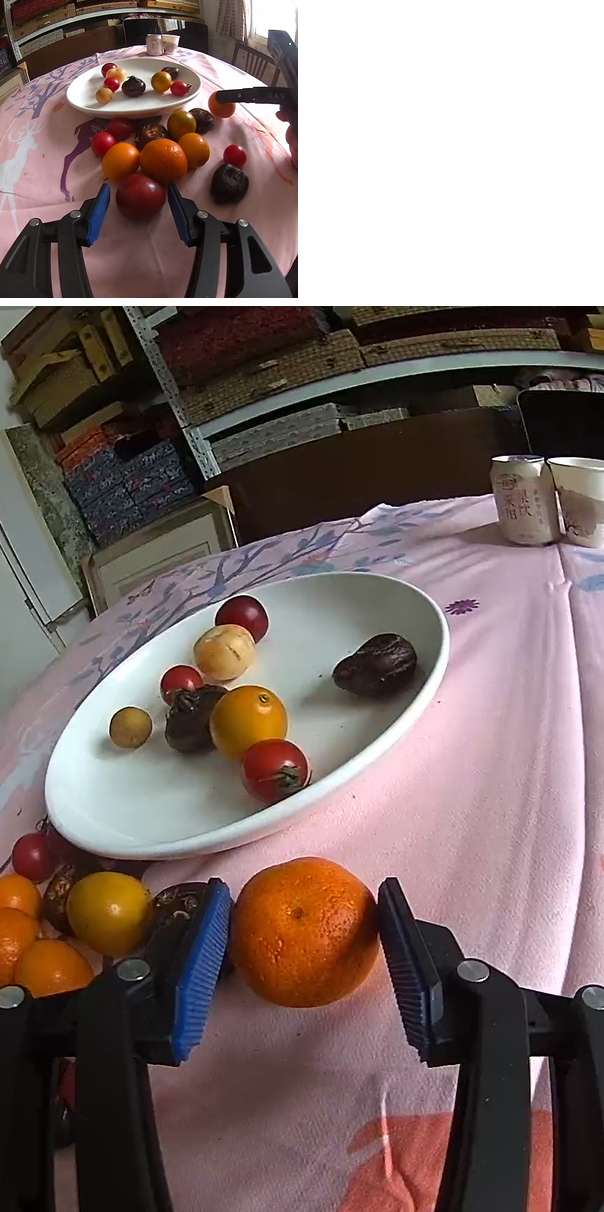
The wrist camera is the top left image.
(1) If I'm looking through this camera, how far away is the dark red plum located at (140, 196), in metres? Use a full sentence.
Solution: The camera sees the dark red plum located at (140, 196) at a depth of 0.102 m.
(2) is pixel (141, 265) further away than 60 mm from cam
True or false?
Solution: true
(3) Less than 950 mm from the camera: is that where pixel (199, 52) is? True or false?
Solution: true
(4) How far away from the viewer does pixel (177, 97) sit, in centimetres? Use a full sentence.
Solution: In this image, the depth of pixel (177, 97) is roughly 23.4 cm.
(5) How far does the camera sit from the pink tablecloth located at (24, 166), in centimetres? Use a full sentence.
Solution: The z-distance from the camera to the pink tablecloth located at (24, 166) is 15.4 cm.
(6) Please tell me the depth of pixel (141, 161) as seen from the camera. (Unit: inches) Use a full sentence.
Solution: Measured from the camera, pixel (141, 161) is 5.1 in away.
